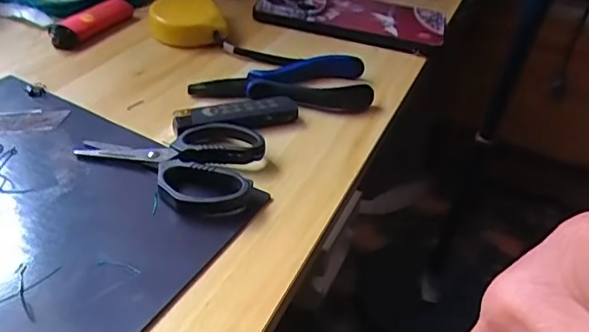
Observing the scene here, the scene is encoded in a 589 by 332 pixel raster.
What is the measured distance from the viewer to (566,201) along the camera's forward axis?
5.023ft

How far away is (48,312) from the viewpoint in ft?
0.699

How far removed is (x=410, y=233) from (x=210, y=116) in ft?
3.951

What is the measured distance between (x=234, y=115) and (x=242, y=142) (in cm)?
2.1

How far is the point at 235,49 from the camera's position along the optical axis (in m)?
0.398

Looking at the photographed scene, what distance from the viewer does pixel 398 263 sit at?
1346 mm

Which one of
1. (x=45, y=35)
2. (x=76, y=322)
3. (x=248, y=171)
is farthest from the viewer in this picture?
(x=45, y=35)

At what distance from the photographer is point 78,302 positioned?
8.64 inches

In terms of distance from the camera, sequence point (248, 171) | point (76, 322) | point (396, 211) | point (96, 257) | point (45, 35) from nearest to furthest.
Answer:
point (76, 322)
point (96, 257)
point (248, 171)
point (45, 35)
point (396, 211)

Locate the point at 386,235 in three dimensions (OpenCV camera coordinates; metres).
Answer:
(0.251, 0.192, 1.451)

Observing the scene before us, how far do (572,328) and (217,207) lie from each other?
181 millimetres

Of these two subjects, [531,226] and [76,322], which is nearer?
[76,322]

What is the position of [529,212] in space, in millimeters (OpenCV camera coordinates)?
(643, 127, 1450)

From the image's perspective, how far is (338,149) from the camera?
33.0 cm

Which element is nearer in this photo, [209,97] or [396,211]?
[209,97]

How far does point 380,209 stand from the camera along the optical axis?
60.64 inches

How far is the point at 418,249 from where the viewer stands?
1.417m

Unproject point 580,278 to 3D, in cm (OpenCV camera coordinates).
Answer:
(6.1, 2.4, 11.3)

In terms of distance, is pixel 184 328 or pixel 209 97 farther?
pixel 209 97

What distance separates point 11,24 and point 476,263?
1.251m

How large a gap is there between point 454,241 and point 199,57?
115.9 cm

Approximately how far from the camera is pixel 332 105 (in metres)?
0.358
